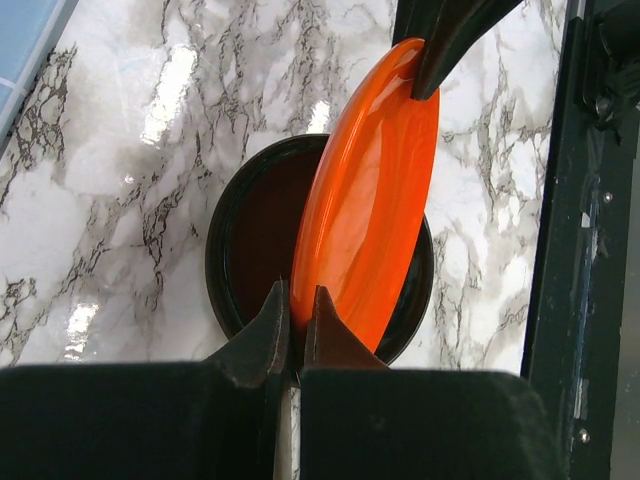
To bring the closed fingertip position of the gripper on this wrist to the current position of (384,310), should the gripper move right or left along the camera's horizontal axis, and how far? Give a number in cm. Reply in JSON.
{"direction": "right", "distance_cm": 3.9}

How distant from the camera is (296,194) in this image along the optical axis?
236mm

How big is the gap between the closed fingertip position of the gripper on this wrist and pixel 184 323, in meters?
0.10

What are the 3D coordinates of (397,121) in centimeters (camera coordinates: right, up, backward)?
(3.3, 5.4, -17.2)

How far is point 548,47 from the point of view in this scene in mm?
400

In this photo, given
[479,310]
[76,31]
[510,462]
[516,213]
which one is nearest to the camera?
[510,462]

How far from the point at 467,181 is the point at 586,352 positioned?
0.21 m

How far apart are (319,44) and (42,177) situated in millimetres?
193

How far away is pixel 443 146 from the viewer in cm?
31.7

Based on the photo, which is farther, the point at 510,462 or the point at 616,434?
the point at 616,434

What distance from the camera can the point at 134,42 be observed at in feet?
0.72

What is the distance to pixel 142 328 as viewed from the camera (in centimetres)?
20.6

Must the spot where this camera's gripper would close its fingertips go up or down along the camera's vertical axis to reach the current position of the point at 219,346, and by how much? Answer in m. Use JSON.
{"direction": "down", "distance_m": 0.039}

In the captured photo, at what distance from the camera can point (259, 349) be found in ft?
0.28

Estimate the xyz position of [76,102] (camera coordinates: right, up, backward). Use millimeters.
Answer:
(-129, 75, -203)

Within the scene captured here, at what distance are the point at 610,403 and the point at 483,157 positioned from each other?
27.1 centimetres

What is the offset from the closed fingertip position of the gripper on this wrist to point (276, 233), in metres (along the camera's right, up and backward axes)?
(-0.021, 0.025, -0.081)

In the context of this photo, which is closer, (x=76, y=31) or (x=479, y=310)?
(x=76, y=31)

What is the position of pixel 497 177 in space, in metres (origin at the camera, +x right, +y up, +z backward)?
(0.154, 0.059, -0.342)

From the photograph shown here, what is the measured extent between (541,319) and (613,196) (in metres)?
0.18

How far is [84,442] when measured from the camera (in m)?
0.03

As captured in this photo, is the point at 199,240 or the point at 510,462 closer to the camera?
the point at 510,462

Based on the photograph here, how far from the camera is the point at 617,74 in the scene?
0.43m

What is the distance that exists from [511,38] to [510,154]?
11.9 centimetres

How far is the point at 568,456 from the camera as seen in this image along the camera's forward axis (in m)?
0.34

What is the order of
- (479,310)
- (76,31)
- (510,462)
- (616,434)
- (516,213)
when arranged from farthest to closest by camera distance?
(616,434) → (516,213) → (479,310) → (76,31) → (510,462)

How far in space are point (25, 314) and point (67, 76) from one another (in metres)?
0.12
